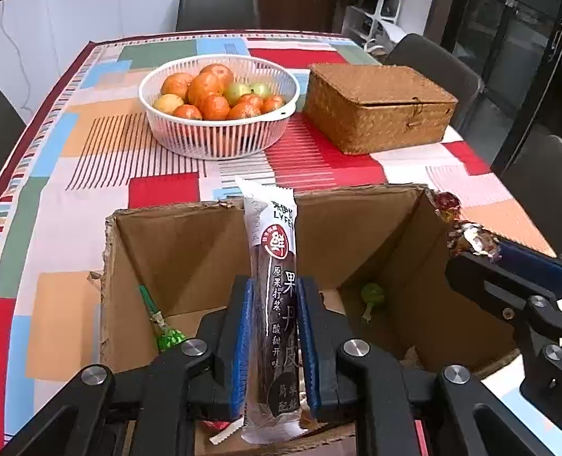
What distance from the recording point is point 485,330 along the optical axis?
0.622ft

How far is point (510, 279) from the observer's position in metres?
0.10

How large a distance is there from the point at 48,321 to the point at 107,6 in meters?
1.75

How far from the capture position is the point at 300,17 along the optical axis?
6.671 feet

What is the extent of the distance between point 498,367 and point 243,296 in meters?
0.15

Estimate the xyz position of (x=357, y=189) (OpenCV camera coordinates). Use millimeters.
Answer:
(53, -26, 224)

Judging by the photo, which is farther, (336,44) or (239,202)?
(336,44)

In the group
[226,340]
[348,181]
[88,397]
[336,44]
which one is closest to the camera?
[88,397]

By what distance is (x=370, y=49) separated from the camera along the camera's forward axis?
1.78m

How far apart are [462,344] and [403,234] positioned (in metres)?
0.11

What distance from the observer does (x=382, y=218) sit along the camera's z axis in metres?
0.25

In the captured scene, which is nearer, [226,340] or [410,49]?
[226,340]

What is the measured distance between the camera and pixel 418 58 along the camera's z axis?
75.9cm

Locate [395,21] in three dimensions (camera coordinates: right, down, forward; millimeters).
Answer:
(743, -1307, 1726)

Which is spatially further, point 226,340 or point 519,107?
point 519,107

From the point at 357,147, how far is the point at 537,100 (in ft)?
3.98

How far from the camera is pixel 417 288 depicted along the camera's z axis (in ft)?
0.88

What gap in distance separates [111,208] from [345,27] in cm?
218.4

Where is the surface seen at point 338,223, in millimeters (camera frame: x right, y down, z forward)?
(42, -3, 241)

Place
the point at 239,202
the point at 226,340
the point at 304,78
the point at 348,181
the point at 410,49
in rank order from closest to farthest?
the point at 226,340
the point at 239,202
the point at 348,181
the point at 304,78
the point at 410,49

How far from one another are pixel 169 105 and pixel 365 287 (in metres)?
0.38

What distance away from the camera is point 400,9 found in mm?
1682

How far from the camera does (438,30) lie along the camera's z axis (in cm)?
147.8
